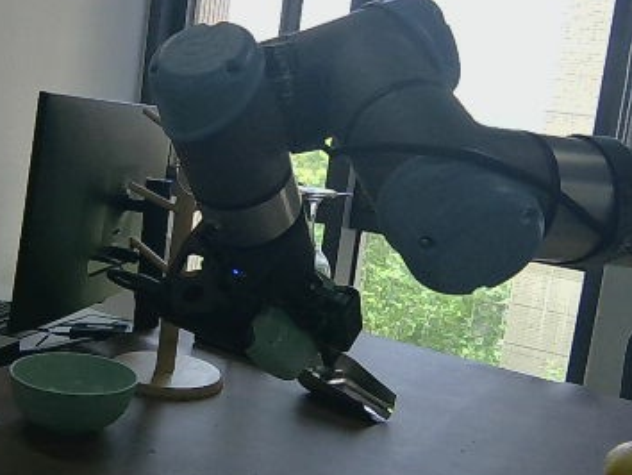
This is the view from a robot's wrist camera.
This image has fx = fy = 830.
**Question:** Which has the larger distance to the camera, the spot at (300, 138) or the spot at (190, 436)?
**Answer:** The spot at (190, 436).

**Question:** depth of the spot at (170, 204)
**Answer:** 1.046 m.

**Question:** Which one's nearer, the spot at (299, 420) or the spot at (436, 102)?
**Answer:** The spot at (436, 102).

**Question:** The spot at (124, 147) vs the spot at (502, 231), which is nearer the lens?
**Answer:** The spot at (502, 231).

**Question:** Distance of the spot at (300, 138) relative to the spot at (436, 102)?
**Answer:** 0.103 m.

